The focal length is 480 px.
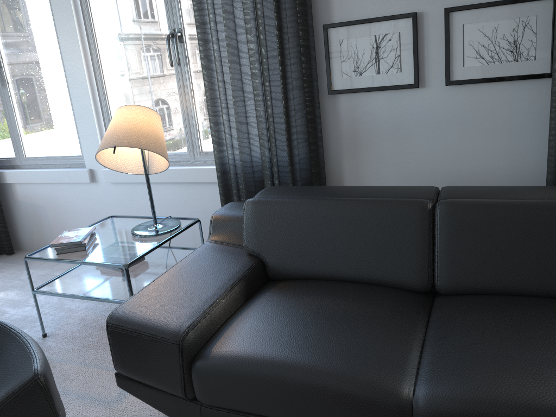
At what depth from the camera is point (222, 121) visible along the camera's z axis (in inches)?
99.5

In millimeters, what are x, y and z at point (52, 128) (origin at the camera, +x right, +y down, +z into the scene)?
(-1494, -403, 3187)

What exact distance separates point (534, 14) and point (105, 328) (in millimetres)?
2333

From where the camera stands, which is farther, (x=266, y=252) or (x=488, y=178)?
(x=488, y=178)

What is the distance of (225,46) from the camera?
7.86 feet

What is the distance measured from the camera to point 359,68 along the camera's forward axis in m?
2.25

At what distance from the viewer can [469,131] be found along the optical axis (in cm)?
216

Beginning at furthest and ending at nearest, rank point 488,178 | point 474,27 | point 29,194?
1. point 29,194
2. point 488,178
3. point 474,27

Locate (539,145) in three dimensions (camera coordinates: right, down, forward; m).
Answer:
(1.13, -0.19, 2.07)

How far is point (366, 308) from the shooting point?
1.53m

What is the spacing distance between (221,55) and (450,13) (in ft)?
3.55

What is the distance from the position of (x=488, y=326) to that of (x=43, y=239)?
3.07 meters

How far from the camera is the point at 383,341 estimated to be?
4.43 feet

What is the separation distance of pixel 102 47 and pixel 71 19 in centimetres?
23

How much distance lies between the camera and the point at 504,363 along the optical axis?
3.89ft

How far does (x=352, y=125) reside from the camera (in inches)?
92.7

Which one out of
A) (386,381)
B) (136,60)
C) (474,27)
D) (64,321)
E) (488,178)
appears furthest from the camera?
(136,60)

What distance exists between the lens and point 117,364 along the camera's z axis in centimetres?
152

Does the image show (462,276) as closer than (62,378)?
Yes

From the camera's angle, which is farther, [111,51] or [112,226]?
[111,51]

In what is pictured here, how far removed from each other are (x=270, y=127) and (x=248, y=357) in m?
1.28

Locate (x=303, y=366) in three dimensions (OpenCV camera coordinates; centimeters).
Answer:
(7, 47, 127)

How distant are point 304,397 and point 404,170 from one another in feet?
4.42
